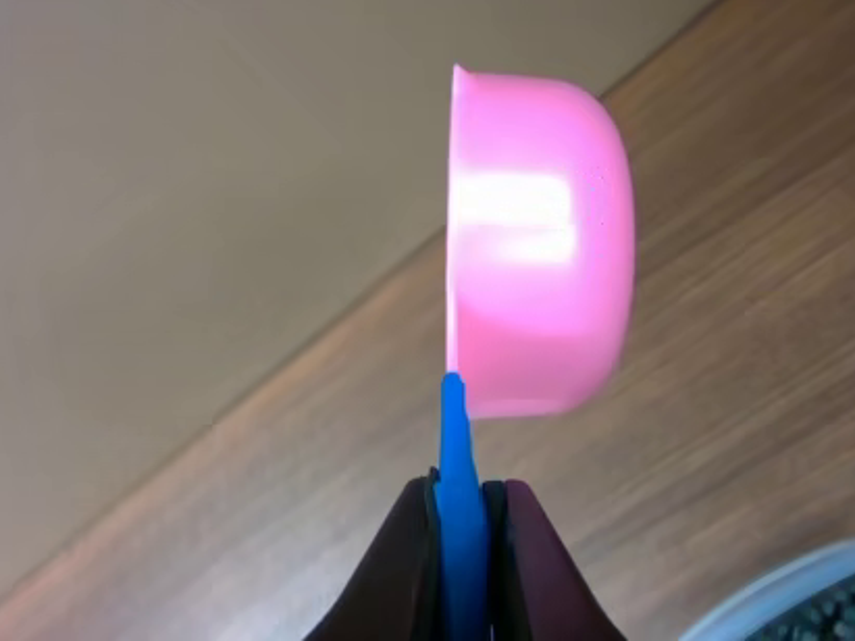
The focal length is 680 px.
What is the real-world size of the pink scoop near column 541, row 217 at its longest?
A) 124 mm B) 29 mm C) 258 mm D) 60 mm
D) 60 mm
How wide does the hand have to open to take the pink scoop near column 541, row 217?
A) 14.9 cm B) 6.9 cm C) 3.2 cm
C) 3.2 cm
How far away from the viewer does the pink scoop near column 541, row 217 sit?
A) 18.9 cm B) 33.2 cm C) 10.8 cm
C) 10.8 cm
